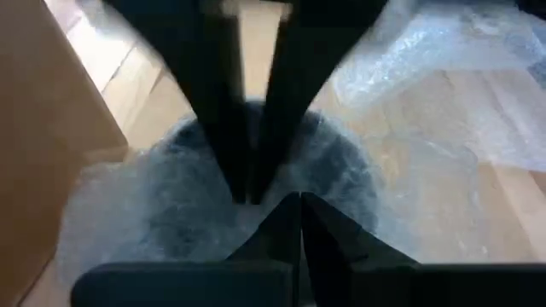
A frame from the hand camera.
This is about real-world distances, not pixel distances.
* **the spot at pixel [445, 91] ↔ the spot at pixel [370, 240] distance:** 28 cm
* **distance the spot at pixel [450, 79] to the spot at pixel [525, 247]:** 18 cm
* **the spot at pixel [130, 106] distance from viewpoint:** 25 cm
* **depth order the spot at pixel [445, 91] vs the spot at pixel [288, 40] - farther:** the spot at pixel [445, 91]
